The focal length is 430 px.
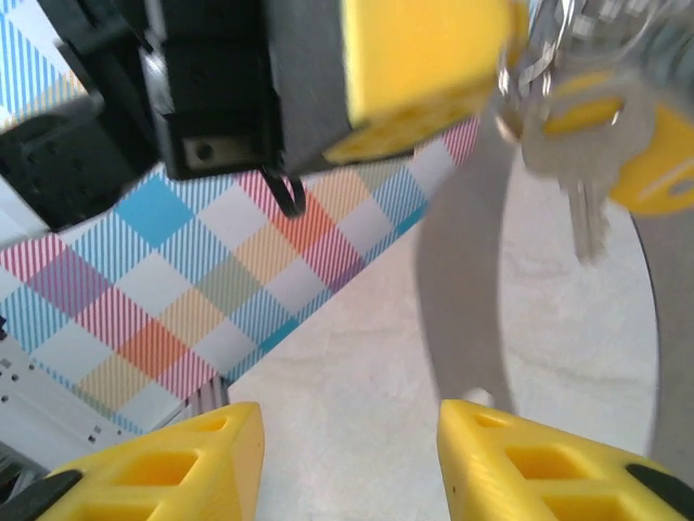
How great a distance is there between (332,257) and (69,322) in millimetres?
454

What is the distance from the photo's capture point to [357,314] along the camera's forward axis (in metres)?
0.673

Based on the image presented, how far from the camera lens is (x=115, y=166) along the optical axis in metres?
0.210

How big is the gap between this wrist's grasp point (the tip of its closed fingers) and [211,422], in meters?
0.029

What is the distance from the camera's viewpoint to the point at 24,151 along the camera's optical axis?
8.19 inches

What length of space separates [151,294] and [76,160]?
55.3cm

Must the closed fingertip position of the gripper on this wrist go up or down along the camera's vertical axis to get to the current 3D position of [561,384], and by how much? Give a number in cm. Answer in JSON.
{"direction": "down", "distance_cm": 7.9}

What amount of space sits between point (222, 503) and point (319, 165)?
0.088 metres

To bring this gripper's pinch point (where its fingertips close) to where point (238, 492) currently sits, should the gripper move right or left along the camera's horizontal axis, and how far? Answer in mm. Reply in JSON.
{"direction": "left", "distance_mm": 20}

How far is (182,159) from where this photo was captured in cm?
13.7

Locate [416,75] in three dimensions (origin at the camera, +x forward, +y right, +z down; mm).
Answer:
(93, 16, -41)

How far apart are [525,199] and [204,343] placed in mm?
595

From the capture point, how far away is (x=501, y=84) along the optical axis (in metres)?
0.096

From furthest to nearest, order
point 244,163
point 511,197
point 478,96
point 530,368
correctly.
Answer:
point 511,197
point 530,368
point 244,163
point 478,96

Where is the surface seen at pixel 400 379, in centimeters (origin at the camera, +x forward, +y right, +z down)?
(51.9, 7.2, 14.3)

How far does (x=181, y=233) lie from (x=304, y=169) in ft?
2.071

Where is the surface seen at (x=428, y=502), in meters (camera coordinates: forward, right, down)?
(0.387, 0.080, 0.220)

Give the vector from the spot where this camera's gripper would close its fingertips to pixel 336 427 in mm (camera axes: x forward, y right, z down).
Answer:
(432, -8, 168)

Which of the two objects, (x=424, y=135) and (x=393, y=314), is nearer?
(x=424, y=135)

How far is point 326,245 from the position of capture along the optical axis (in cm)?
79.9

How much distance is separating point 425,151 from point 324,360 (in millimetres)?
438

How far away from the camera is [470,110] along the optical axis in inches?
4.31

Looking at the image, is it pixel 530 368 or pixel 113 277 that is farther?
pixel 113 277

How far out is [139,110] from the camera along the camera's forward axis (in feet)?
0.701

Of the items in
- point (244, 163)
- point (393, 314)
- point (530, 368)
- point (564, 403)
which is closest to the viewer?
point (244, 163)

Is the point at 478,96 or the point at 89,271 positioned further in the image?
the point at 89,271

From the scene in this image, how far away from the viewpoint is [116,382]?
2.434 ft
